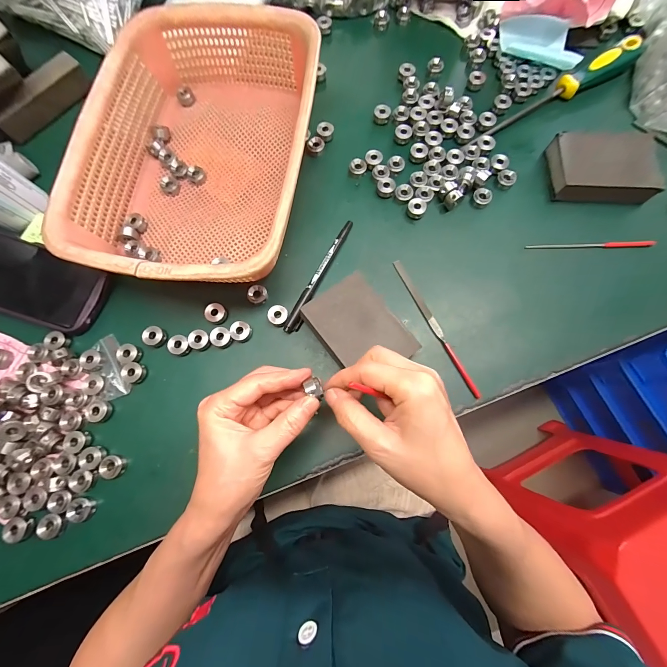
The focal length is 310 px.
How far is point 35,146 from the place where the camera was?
40.0 cm

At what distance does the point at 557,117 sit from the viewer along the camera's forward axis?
370 millimetres

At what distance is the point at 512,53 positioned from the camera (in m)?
0.38

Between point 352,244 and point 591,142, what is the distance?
0.886 feet

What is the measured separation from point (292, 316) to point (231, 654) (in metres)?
0.24

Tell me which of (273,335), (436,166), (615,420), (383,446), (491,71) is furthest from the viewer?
(615,420)

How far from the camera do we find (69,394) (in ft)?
0.95

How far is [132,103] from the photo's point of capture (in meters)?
0.33

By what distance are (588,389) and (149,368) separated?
1.04 metres

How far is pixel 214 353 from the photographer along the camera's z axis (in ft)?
1.01

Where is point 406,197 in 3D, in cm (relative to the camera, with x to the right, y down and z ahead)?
(8.1, -15.0, 34.1)

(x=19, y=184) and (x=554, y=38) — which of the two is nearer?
(x=19, y=184)

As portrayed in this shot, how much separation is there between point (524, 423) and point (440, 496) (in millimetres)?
1068

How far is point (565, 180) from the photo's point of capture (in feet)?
1.05

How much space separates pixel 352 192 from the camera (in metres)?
0.35

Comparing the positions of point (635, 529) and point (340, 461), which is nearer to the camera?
point (340, 461)

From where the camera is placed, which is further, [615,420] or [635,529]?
[615,420]

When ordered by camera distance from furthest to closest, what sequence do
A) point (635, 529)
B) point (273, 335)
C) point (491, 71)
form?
point (635, 529) > point (491, 71) > point (273, 335)

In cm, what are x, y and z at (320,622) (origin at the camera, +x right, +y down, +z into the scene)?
(-0.7, 15.6, 16.6)

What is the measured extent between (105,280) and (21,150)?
24.7 centimetres

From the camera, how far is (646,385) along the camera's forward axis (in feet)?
2.26

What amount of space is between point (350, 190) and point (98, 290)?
0.29m

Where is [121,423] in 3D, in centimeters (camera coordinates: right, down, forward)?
(-20.8, 8.9, 30.1)
